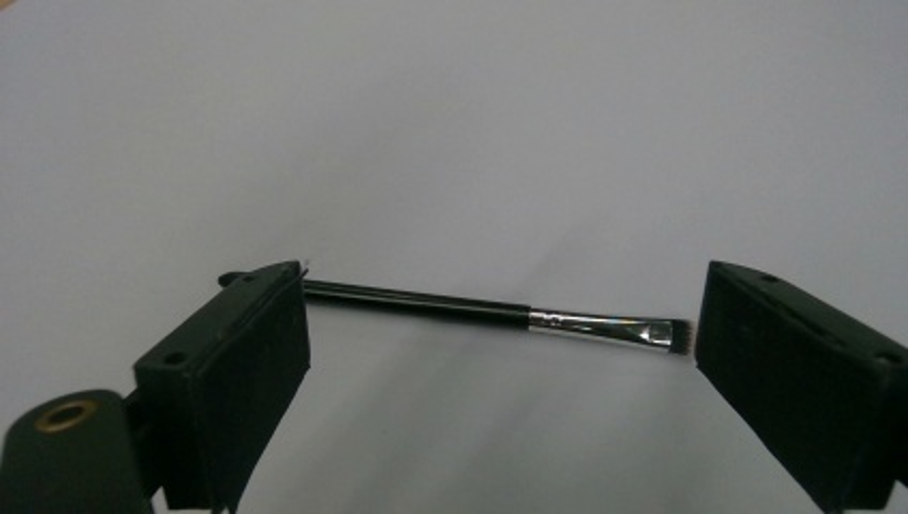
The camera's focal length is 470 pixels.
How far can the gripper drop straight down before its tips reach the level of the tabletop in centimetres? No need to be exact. Approximately 3cm.
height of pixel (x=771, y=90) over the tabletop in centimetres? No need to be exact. Approximately 0cm.
